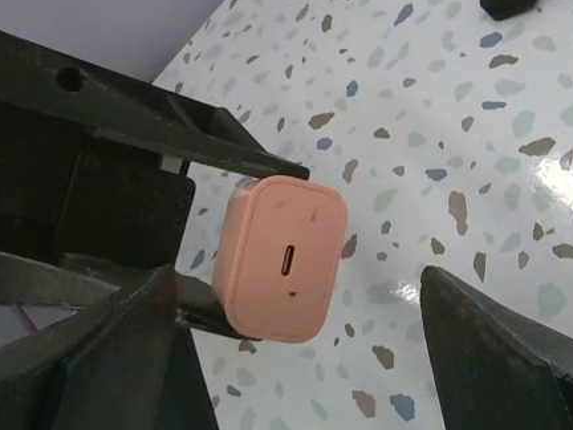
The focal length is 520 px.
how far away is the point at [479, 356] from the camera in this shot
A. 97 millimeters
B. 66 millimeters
A.
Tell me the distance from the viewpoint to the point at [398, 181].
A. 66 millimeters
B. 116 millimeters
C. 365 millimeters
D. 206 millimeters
C.
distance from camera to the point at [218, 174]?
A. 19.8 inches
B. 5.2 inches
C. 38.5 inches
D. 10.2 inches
A.
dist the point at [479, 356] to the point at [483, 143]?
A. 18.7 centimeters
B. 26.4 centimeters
B.
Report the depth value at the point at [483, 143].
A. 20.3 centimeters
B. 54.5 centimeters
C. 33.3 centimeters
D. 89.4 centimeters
C.
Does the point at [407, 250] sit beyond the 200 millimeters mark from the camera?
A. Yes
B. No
A.
